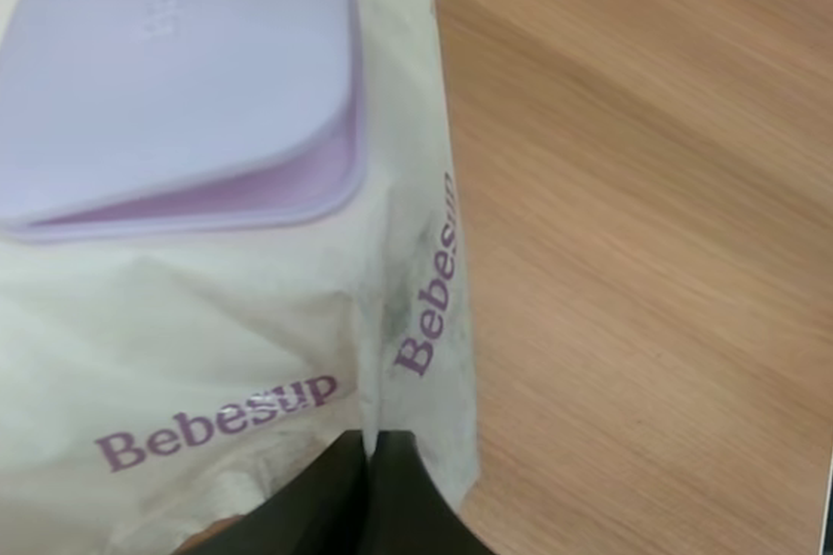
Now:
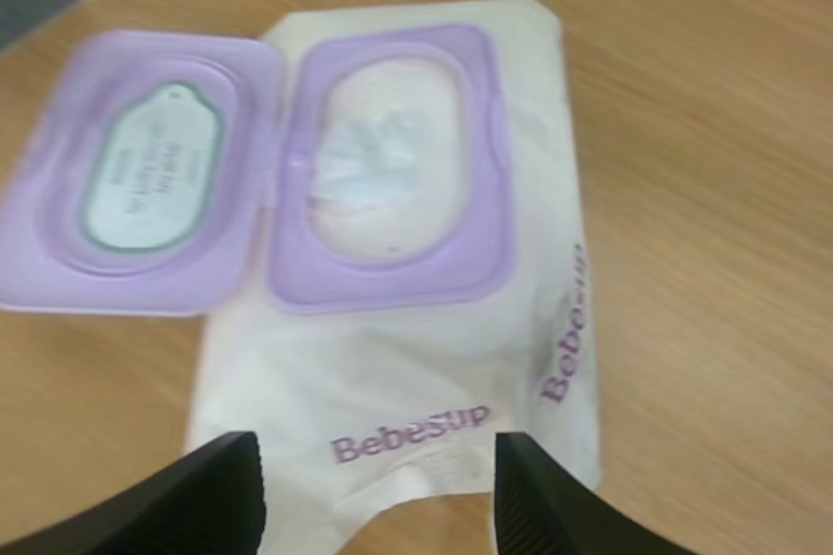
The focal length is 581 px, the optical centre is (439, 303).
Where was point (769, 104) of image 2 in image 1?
[647, 73]
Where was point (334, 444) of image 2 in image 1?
[103, 443]
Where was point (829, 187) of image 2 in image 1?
[707, 157]
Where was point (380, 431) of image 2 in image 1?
[176, 419]
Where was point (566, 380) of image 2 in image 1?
[430, 344]
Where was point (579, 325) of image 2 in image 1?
[447, 274]
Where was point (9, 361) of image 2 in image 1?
out of view
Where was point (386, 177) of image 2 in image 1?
[187, 70]
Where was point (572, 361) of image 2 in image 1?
[437, 319]
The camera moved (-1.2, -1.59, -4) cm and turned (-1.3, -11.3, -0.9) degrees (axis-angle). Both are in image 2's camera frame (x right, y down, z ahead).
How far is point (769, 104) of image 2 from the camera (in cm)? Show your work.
Same point in image 1: (647, 73)
Lens distortion: small
With the camera's turn undone = (647, 73) rotated by (1.3, 11.3, 0.9) degrees = (795, 38)
Parallax in y = 38 - 104 = -66 px
Pixels from centre = 38 - 303 = -265 px
Depth = (focal length * move down - pixels from centre * move ahead) / parallax = (581 * (-1.59) - (-265) * (-4)) / (-66) = (-923.79 - 1060) / (-66) = -1983.79 / (-66) = 30.1 cm
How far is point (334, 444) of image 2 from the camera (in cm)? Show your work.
Same point in image 1: (103, 443)
Lens distortion: small
With the camera's turn undone = (103, 443) rotated by (1.3, 11.3, 0.9) degrees = (241, 414)
Parallax in x = 241 - 334 = -93 px
Pixels from centre = 241 - 439 = -198 px
Depth = (focal length * move right - pixels from centre * move ahead) / parallax = (581 * (-1.2) - (-198) * (-4)) / (-93) = (-697.2 - 792) / (-93) = -1489.2 / (-93) = 16.0 cm
